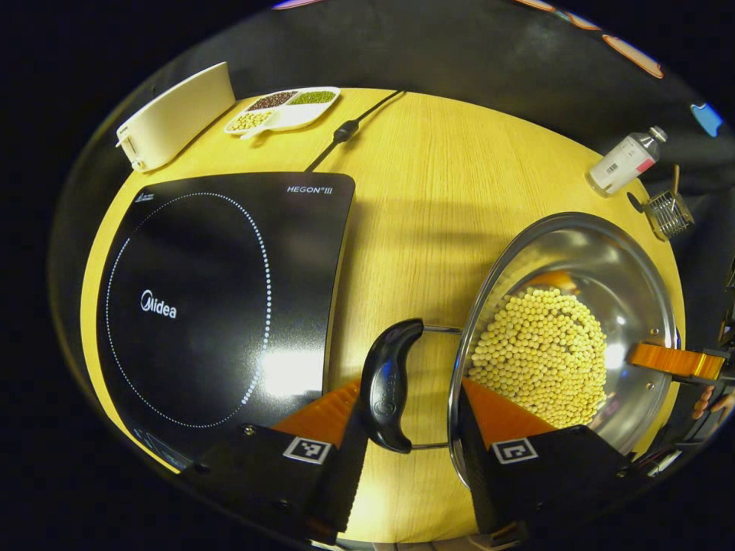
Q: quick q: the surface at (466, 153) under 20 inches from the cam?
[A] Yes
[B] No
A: [A] Yes
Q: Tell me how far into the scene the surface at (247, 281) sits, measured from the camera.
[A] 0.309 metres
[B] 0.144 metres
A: [B] 0.144 metres
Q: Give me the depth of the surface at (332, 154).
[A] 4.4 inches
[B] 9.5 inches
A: [B] 9.5 inches
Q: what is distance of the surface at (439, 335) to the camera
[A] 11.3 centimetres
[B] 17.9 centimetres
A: [B] 17.9 centimetres
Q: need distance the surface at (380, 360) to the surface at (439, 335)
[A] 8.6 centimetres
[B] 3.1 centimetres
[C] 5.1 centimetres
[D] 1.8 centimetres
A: [A] 8.6 centimetres
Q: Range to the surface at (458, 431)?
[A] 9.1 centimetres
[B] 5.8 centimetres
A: [A] 9.1 centimetres
